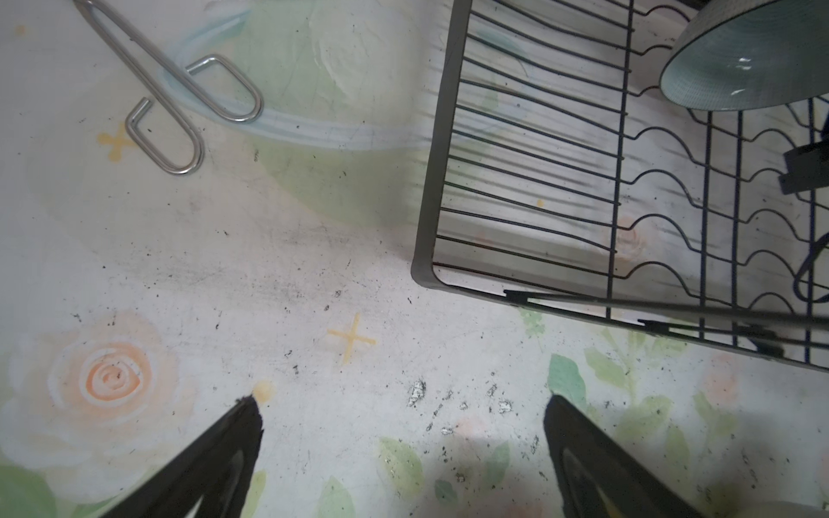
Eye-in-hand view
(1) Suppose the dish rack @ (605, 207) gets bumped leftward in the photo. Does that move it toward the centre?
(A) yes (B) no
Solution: A
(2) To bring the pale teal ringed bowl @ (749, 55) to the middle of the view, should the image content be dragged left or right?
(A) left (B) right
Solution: A
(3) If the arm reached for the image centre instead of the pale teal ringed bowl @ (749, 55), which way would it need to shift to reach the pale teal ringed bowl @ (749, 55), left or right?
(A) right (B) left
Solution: A
